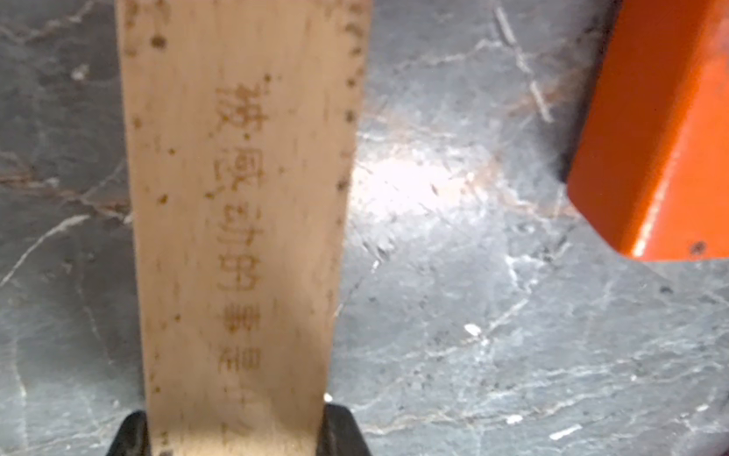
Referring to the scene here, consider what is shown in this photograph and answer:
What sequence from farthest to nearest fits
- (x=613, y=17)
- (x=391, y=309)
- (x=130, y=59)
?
(x=391, y=309) → (x=613, y=17) → (x=130, y=59)

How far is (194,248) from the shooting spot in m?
0.066

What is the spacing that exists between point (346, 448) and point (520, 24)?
58 mm

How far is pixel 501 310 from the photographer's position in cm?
10.6

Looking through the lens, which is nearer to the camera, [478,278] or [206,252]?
[206,252]

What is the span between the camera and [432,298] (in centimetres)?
10.1

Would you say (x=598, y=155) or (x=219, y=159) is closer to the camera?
(x=219, y=159)

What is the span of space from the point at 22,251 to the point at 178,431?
32mm

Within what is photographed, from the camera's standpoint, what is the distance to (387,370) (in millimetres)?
109

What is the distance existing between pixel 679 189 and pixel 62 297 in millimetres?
82

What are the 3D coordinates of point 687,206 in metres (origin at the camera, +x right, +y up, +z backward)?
(0.037, 0.003, -0.080)

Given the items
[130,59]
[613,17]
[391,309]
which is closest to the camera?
[130,59]

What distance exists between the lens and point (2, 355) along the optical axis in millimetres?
87

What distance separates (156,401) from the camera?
8.0cm

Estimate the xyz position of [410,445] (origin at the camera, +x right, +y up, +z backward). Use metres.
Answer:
(0.007, -0.037, -0.122)

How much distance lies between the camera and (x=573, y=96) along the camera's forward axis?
0.279 ft

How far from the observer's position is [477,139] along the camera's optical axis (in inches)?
3.36

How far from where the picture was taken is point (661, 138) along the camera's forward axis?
0.075 metres

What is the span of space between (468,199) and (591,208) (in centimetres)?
1.5

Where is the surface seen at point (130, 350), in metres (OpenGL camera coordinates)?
(-0.038, -0.018, -0.093)

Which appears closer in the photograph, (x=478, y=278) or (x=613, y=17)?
(x=613, y=17)

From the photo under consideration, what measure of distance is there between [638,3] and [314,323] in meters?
0.053

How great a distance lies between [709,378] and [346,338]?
0.231 ft
